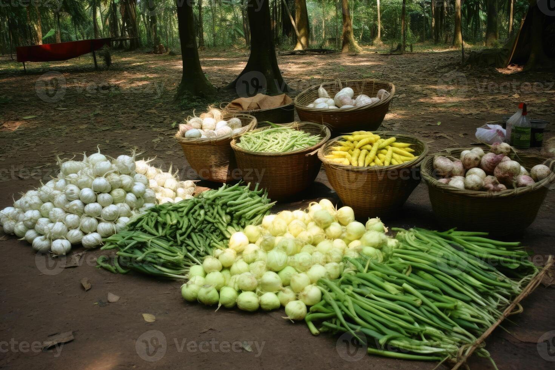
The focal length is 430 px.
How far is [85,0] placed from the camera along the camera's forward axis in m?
27.3

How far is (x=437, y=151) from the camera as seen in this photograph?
5.41 meters

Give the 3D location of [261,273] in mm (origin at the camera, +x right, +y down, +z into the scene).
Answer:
(-107, 586, 2881)

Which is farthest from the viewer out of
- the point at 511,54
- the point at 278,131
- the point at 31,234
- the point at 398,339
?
the point at 511,54

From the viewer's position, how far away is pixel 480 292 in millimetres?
2559

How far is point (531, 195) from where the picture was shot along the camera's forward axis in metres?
3.23

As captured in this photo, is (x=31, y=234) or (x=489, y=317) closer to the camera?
(x=489, y=317)

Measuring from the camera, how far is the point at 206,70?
13727 millimetres

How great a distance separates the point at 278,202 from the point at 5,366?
279 centimetres

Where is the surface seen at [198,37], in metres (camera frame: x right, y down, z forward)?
(-4.70, -8.74, 25.62)

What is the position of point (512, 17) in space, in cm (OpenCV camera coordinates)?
(1016, -722, 1873)

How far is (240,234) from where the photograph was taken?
3.29m

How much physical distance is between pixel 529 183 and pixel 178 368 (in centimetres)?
280

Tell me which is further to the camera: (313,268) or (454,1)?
(454,1)

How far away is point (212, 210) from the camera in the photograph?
3.62 metres

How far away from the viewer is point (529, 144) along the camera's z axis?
4.84m

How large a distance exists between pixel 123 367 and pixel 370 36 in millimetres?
28208

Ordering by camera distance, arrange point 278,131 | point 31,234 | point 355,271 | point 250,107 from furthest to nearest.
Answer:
1. point 250,107
2. point 278,131
3. point 31,234
4. point 355,271

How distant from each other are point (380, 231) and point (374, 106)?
1915 mm

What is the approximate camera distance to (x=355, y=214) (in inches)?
160

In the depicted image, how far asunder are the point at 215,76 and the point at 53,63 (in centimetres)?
951

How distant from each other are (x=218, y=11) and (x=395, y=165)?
31.2 meters

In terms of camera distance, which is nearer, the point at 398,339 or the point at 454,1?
the point at 398,339
